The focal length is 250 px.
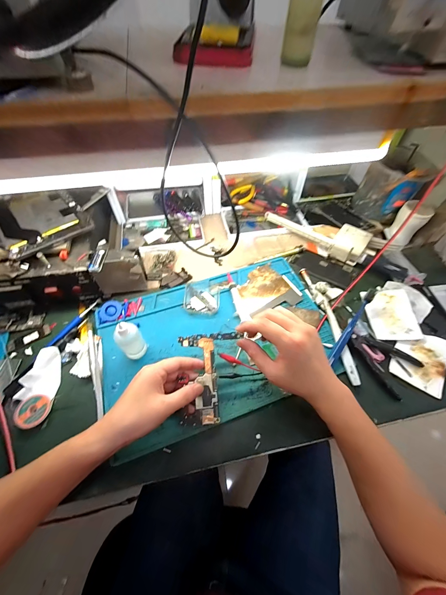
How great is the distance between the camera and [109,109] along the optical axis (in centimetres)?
24.3

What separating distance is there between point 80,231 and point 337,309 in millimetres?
466

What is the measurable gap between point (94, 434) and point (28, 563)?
915 mm

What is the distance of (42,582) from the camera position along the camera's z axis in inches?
29.76

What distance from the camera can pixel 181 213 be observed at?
0.591 meters

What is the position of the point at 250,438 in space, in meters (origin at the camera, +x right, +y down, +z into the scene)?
(0.038, 0.191, 0.340)

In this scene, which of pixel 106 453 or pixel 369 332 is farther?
pixel 369 332

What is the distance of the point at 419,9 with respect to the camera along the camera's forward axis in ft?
0.836

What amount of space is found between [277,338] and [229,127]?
9.99 inches

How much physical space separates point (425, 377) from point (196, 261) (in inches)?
17.50

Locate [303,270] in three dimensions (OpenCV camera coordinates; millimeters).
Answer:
(160, -54, 499)

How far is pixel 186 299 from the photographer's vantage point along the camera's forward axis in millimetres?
453

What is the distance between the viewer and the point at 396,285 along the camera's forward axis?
48.0 cm

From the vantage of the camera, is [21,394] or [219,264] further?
[219,264]

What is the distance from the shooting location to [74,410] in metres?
0.361

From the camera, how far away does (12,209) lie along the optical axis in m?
0.425

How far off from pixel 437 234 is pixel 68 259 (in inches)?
28.00

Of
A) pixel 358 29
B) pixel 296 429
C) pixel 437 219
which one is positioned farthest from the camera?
pixel 437 219

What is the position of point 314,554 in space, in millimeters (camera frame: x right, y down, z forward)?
(171, 478, 467)

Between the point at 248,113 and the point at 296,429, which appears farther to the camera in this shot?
the point at 296,429

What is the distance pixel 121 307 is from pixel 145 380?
177 mm

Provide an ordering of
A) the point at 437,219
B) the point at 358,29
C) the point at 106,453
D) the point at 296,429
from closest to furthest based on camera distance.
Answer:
the point at 106,453 → the point at 296,429 → the point at 358,29 → the point at 437,219

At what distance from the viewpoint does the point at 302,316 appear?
445 millimetres
